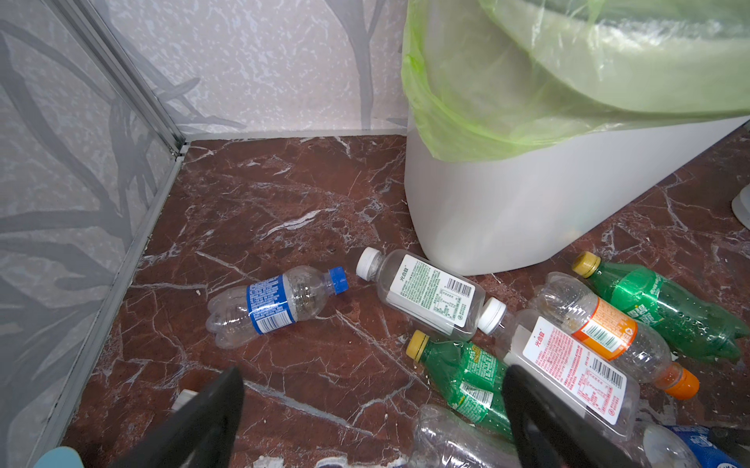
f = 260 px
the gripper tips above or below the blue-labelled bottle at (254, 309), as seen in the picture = below
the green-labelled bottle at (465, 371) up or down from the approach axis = down
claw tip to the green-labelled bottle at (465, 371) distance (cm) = 23.2
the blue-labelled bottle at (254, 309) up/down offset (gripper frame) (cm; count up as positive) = -11.1
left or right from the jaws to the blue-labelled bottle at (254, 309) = left
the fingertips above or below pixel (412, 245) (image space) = below
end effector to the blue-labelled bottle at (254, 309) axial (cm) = 16.3
